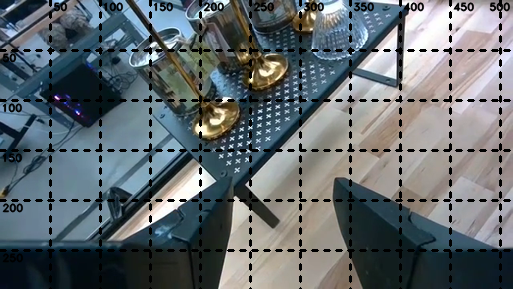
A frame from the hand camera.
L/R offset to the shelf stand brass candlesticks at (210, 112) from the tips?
Roughly 7.1 cm left.
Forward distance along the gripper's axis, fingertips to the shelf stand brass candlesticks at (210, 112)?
It's 22.5 cm.
